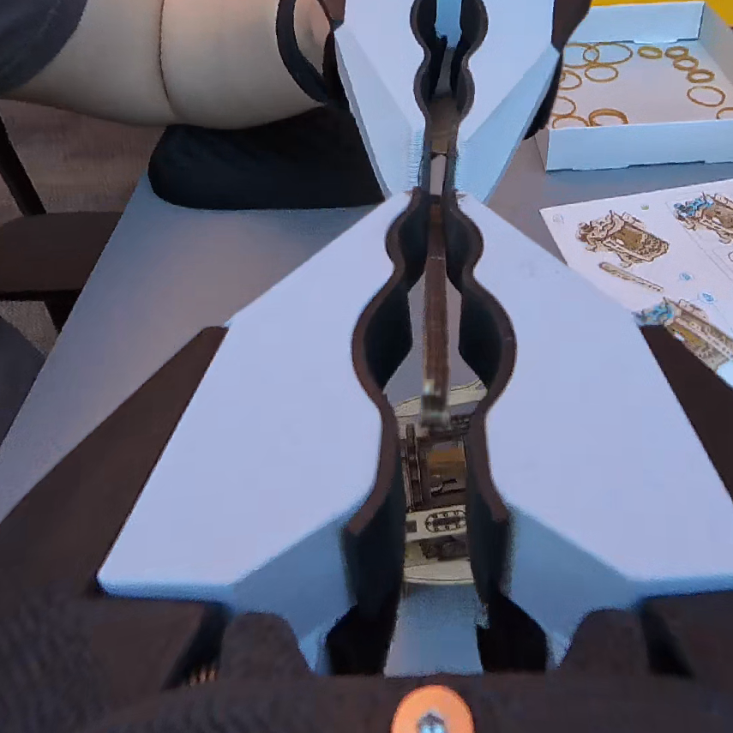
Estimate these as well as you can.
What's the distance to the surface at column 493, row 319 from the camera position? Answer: 4 inches.
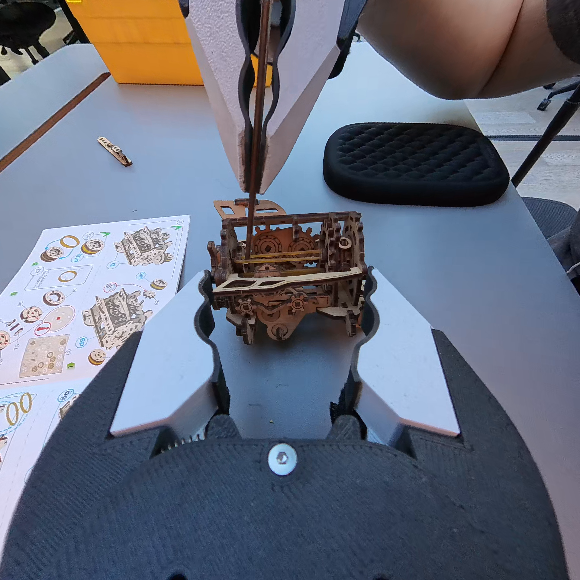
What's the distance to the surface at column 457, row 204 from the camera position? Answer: 9 inches.
